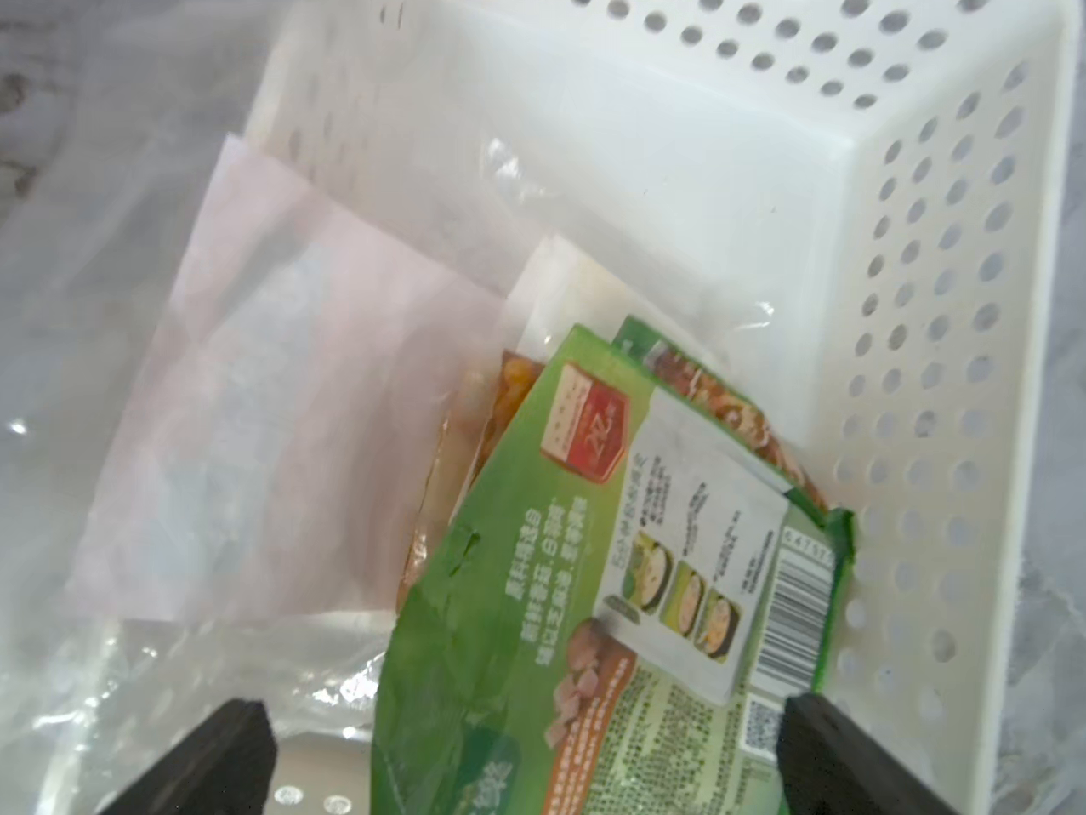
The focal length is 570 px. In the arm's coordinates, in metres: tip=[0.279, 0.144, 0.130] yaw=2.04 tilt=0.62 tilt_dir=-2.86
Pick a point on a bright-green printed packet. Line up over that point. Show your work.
Bright-green printed packet: at (605, 644)
Going straight down, the gripper lands at: (511, 666)
Error right in the picture ≈ 0.024 m
Error up in the picture ≈ 0.001 m
Picture right, in the arm's axes = (cos(yaw), sin(yaw)) = (cos(2.04), sin(2.04)) = (-0.452, 0.892)
Picture up, in the arm's axes = (-sin(yaw), cos(yaw)) = (-0.892, -0.452)
Move = error right * picture right + error up * picture up = 0.024 * (-0.452, 0.892) + 0.001 * (-0.892, -0.452) = (-0.012, 0.021) m
Goal = tip + move = (0.279, 0.144) + (-0.012, 0.021) = (0.267, 0.165) m
Distance to move = sqrt((-0.012)^2 + 0.021^2) = 0.024 m
Lined up before the move (within 0.02 m)? 0.024 >= 0.02, so no
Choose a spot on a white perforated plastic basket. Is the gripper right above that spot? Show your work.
White perforated plastic basket: at (960, 247)
Going straight down, the gripper lands at: (511, 666)
Error right in the picture ≈ 0.146 m
Error up in the picture ≈ 0.109 m
Picture right, in the arm's axes = (cos(yaw), sin(yaw)) = (cos(2.04), sin(2.04)) = (-0.452, 0.892)
Picture up, in the arm's axes = (-sin(yaw), cos(yaw)) = (-0.892, -0.452)
Move = error right * picture right + error up * picture up = 0.146 * (-0.452, 0.892) + 0.109 * (-0.892, -0.452) = (-0.163, 0.081) m
Goal = tip + move = (0.279, 0.144) + (-0.163, 0.081) = (0.116, 0.225) m
Distance to move = sqrt((-0.163)^2 + 0.081^2) = 0.182 m
Lined up (within 0.02 m)? 0.182 >= 0.02, so no
